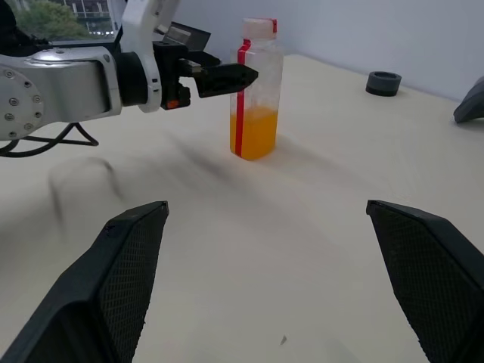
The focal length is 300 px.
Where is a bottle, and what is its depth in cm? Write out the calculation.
Pixel: (252, 90)
Edge pixels: (249, 160), (262, 19)
Apparent size = √((262 - 249)² + (160 - 19)²) = 142 px
Real size ≈ 16.5 cm
Distance from the camera = focal length × real size / apparent size = 300 × 16.5 / 142 = 34.9 cm
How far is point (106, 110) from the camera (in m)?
0.269
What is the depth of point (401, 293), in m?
0.083
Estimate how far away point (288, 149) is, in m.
0.424
